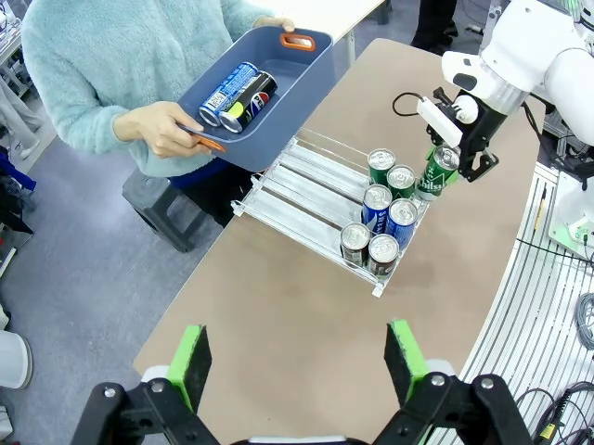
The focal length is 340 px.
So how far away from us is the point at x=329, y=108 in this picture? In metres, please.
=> 0.857m
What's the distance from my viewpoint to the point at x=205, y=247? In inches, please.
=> 69.5in
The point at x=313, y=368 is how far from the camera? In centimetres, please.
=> 60.5cm
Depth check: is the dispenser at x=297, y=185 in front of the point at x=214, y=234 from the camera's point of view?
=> yes
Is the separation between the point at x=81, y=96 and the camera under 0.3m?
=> no
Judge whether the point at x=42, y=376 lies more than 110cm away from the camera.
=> yes
